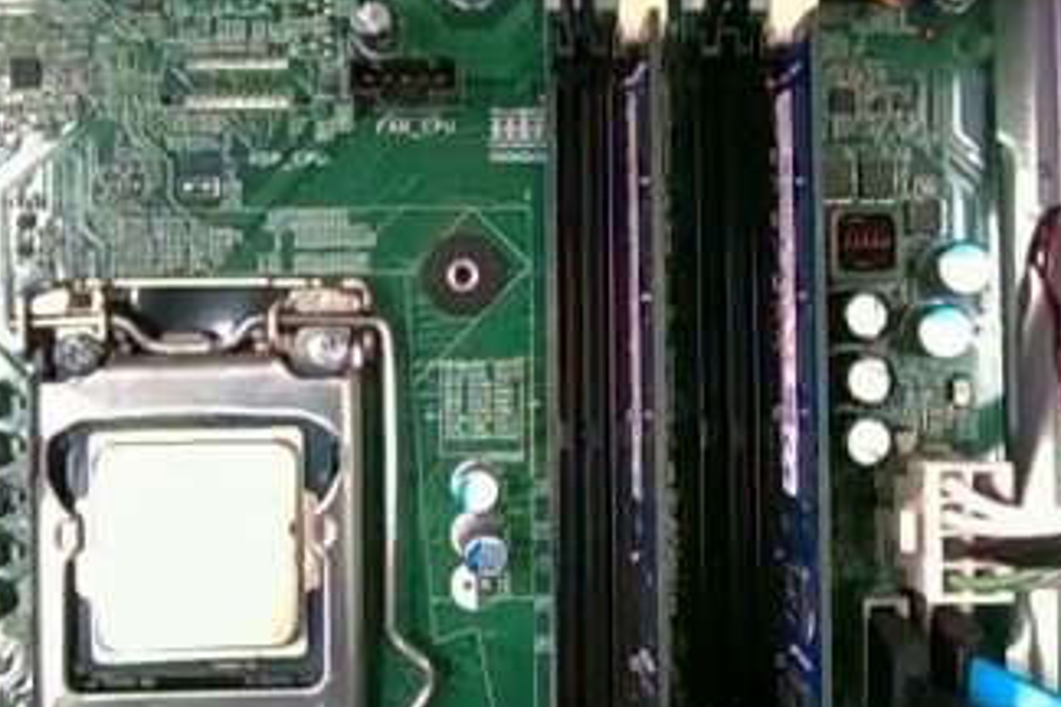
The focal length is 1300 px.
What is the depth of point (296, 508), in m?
0.18
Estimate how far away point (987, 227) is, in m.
0.19
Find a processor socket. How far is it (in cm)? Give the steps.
Pixel: (198, 508)
Edges: (193, 427), (193, 662)
Size in the image = 662 - 427 = 235 px
Physical size ≈ 3.3 cm
Depth = focal length × physical size / size in the image = 1300 × 3.3 / 235 = 18.3 cm
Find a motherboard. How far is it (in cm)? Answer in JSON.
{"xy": [175, 417], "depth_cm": 18.3}
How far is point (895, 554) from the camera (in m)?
0.18
